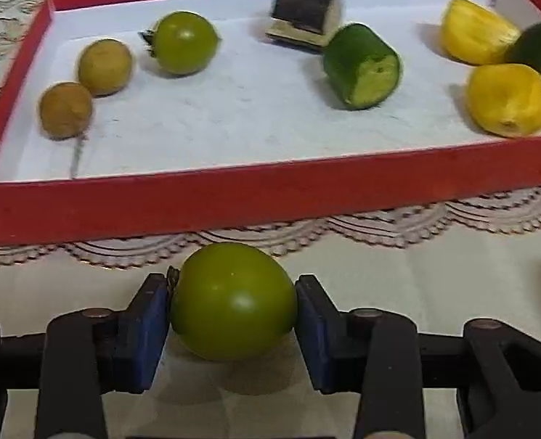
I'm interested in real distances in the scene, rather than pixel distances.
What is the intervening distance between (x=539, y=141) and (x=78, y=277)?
7.34 inches

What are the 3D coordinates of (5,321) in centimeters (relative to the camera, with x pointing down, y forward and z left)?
(3.8, 17.6, 9.3)

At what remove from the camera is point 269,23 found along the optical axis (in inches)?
12.70

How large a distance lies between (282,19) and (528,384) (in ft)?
0.823

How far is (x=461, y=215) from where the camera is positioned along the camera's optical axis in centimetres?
21.6

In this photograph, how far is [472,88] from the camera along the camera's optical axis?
25.8cm

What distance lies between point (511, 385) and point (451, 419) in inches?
3.20

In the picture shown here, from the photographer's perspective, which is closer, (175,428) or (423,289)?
(175,428)

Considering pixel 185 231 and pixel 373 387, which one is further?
pixel 185 231

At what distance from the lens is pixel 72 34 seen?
1.037ft

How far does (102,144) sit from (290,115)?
9.1cm

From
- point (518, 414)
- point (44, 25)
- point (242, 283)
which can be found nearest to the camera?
point (518, 414)

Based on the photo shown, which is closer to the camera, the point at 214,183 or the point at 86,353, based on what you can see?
the point at 86,353

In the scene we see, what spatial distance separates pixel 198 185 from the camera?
0.186 metres

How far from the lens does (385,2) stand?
0.342 meters

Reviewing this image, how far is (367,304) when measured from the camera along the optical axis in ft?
0.613

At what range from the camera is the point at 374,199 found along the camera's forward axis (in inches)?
8.19

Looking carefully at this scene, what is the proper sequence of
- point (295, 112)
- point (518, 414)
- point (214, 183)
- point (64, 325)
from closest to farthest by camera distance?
point (518, 414) < point (64, 325) < point (214, 183) < point (295, 112)

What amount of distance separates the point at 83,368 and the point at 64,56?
0.271m

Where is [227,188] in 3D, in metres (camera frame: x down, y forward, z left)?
(-0.011, 0.189, 0.015)

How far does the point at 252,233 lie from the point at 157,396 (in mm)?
75

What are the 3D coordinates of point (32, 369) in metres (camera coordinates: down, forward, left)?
(0.029, 0.092, 0.043)

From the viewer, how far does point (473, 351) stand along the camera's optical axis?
3.53 inches
